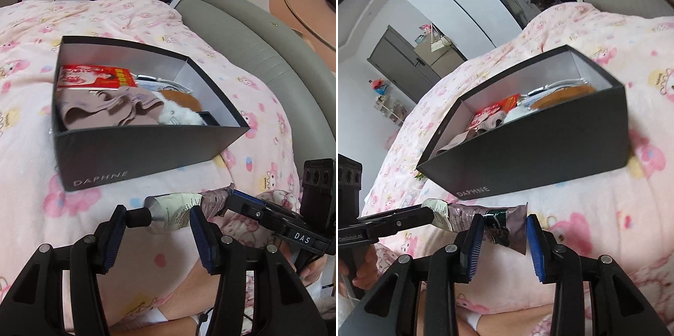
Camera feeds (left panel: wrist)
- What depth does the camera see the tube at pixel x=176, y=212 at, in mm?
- Around 118 mm
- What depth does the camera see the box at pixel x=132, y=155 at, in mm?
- Around 169 mm
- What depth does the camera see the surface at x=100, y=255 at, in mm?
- Around 65 mm
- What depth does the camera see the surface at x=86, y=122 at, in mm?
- Around 145 mm
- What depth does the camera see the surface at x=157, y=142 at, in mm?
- Around 171 mm
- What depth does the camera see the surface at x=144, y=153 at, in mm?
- Around 180 mm
